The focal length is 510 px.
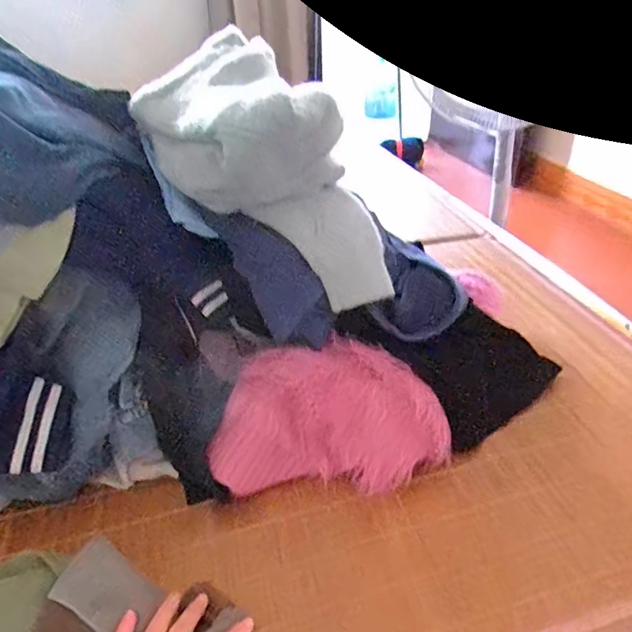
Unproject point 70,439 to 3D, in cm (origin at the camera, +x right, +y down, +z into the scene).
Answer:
(-26.5, 13.3, 55.3)

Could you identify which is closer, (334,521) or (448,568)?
(448,568)

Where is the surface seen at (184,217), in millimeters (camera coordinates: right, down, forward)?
(-164, -123, 638)

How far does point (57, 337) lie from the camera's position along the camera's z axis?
58.2cm

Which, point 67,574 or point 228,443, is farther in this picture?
point 228,443

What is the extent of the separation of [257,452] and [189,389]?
0.12 meters

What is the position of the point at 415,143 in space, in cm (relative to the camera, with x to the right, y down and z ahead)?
(53.7, -93.1, 274.3)

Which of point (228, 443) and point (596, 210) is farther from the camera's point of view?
point (596, 210)

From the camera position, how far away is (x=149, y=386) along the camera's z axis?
0.60 meters

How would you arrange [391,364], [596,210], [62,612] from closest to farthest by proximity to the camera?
1. [62,612]
2. [391,364]
3. [596,210]

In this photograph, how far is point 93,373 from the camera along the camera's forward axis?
1.893 ft

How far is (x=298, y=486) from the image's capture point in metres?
0.57

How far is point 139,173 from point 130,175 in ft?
0.04

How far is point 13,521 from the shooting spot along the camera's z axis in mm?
565

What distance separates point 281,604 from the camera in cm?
47.4

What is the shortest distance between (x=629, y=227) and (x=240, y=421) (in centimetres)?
197.9

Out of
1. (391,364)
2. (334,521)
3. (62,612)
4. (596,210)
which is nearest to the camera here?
(62,612)

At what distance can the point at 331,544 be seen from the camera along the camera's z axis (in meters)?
0.52

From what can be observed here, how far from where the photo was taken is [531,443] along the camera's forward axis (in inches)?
23.35

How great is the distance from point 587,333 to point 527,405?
0.607 ft

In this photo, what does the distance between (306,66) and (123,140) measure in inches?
82.90

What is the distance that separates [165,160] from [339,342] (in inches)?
12.21

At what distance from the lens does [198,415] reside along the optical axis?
621 millimetres
